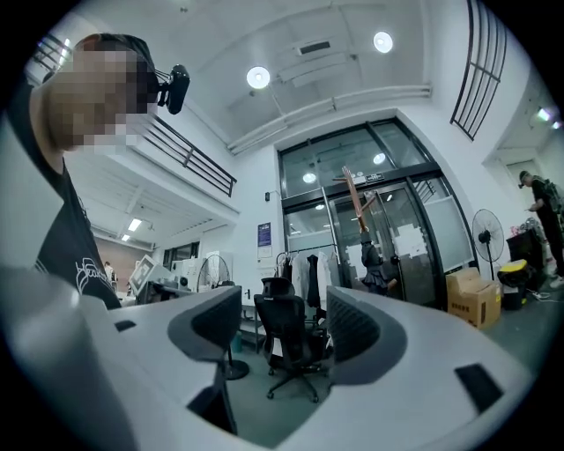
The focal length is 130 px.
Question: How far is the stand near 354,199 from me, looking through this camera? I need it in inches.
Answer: 24.6 inches

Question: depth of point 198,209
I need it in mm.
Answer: 2236 millimetres

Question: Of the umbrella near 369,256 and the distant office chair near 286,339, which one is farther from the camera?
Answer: the distant office chair

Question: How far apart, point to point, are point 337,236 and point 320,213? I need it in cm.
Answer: 56.2 centimetres

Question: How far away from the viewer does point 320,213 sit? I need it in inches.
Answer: 97.3 inches

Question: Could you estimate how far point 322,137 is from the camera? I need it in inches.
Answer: 121.8 inches

